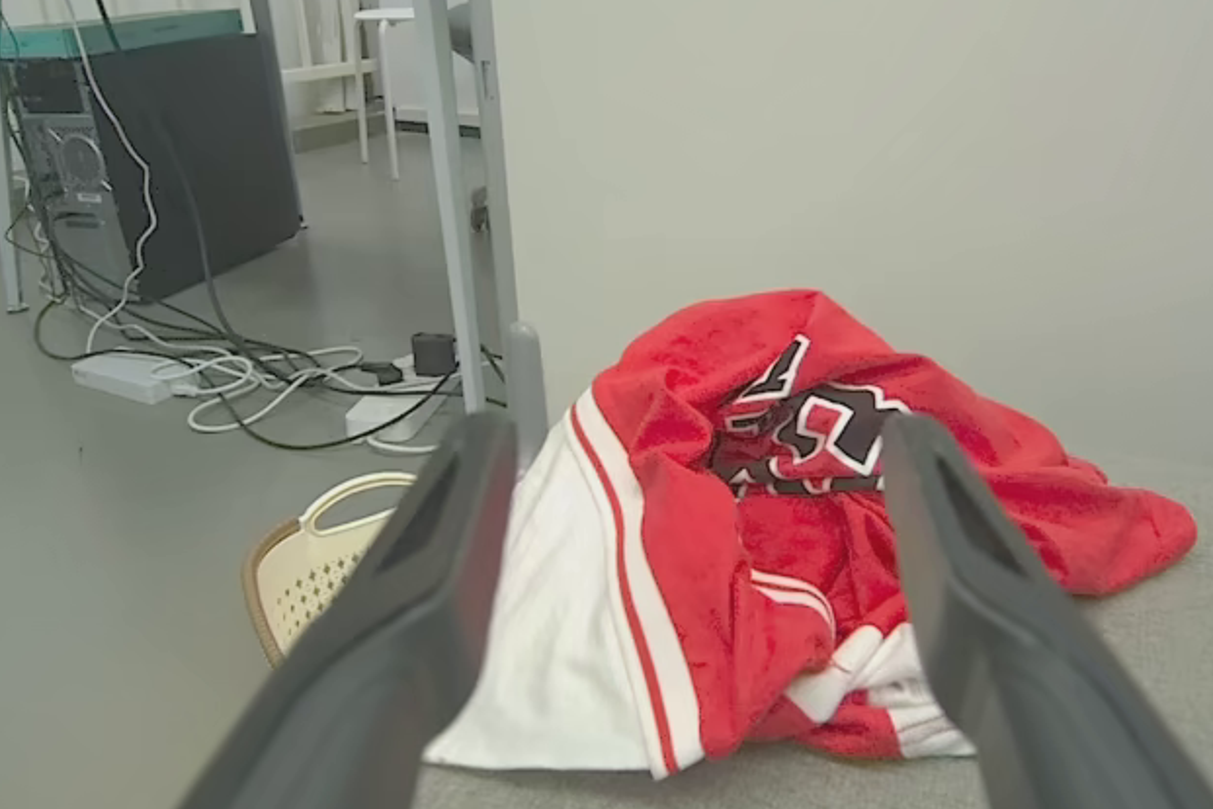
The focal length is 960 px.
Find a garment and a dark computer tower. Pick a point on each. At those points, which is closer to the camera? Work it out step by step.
Garment: at (698, 632), depth ≈ 28.3 cm
Dark computer tower: at (186, 85), depth ≈ 172.2 cm
Depths: 28.3 < 172.2
Answer: garment
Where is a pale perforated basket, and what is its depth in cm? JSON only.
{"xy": [299, 567], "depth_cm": 81.1}
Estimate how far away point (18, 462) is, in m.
1.26
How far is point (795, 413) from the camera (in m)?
0.33
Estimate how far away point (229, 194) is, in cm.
186.2
